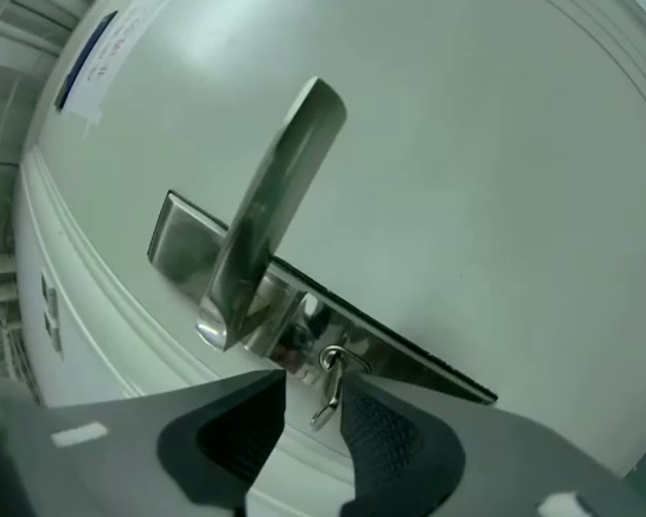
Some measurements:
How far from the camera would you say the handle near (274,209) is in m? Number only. 0.076
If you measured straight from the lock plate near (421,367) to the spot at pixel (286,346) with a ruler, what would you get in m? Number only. 0.094
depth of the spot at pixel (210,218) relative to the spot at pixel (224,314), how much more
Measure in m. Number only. 0.069
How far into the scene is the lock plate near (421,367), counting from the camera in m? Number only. 0.125
